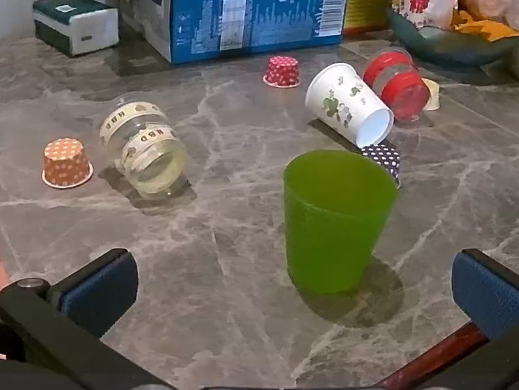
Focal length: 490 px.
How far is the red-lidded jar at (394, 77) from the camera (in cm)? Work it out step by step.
Actual size ≈ 8.5 cm
Endpoints: (377, 56), (422, 110)
Size in pixels = sqrt((422 - 377)^2 + (110 - 56)^2) = 70 px
Distance from the camera = focal length * actual size / size in pixels = 490 * 8.5 / 70 = 59.5 cm
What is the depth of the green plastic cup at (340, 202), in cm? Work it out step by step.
Actual size ≈ 9.9 cm
Endpoints: (340, 150), (340, 292)
Size in pixels = 292 - 150 = 142 px
Distance from the camera = focal length * actual size / size in pixels = 490 * 9.9 / 142 = 34.2 cm
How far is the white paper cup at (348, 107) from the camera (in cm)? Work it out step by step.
Actual size ≈ 9.8 cm
Endpoints: (316, 75), (381, 140)
Size in pixels = sqrt((381 - 316)^2 + (140 - 75)^2) = 92 px
Distance from the camera = focal length * actual size / size in pixels = 490 * 9.8 / 92 = 52.2 cm
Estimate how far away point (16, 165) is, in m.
0.418
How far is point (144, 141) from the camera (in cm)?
38.2
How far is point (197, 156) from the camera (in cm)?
47.0
